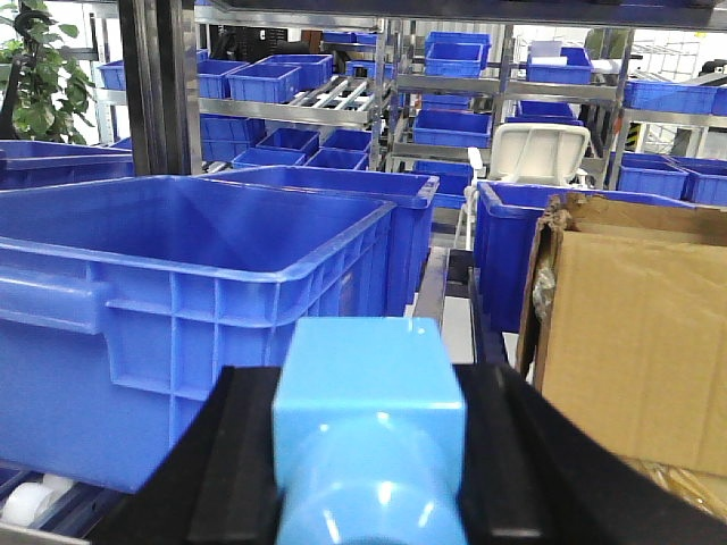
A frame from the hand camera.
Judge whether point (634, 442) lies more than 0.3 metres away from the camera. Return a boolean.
True

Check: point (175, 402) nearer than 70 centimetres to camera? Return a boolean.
True

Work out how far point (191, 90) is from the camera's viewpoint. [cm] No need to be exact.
97 centimetres.

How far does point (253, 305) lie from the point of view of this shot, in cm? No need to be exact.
32 centimetres.

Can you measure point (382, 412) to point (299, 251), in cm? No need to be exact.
65 centimetres.

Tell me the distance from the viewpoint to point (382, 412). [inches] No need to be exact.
3 inches.

